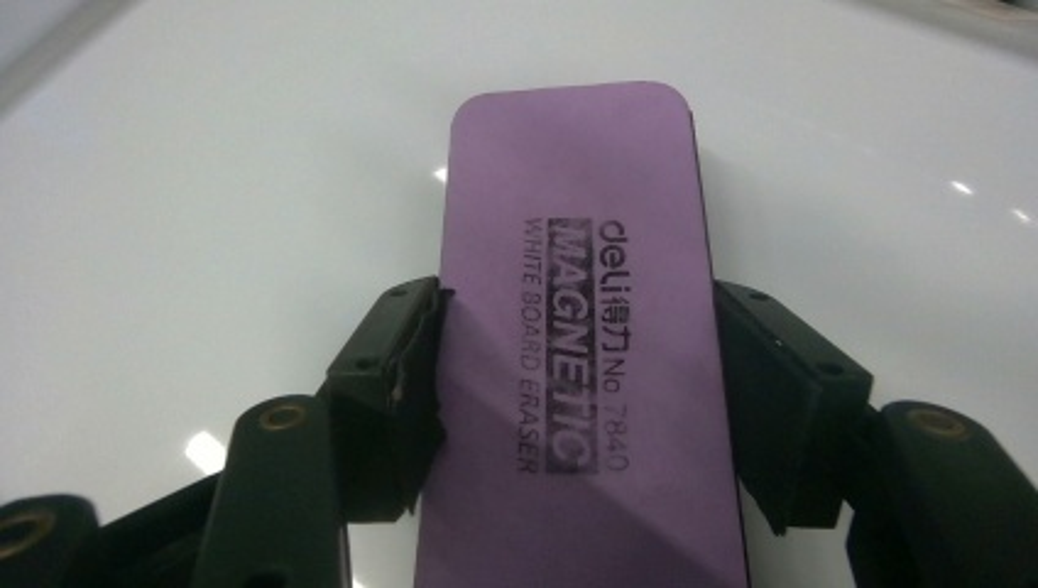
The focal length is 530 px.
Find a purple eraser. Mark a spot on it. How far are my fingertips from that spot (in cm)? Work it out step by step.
Where the fingertips would meet: at (560, 324), depth ≈ 11.2 cm
Purple eraser: at (581, 498), depth ≈ 7.5 cm
Forward = object depth - fingertip depth = 7.5 - 11.2 = -3.7 cm
Right of the fingertips ≈ 0.0 cm
Down from the fingertips ≈ 2.2 cm
Total distance = √(forward² + right² + down²) = √((-3.7)² + 0.0² + 2.2²) = 4.3 cm
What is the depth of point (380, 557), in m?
0.105
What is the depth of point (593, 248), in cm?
8.6
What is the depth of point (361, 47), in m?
0.165
